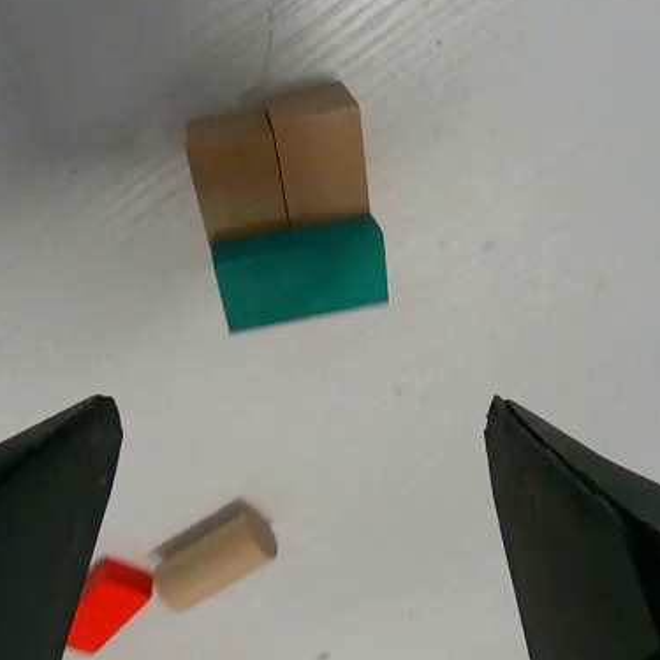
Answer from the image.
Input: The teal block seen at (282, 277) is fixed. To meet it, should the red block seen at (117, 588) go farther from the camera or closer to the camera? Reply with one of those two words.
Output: Closer
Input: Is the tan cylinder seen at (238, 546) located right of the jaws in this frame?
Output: No
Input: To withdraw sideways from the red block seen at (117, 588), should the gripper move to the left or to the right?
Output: Right
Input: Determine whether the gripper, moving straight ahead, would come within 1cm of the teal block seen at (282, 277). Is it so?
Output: No
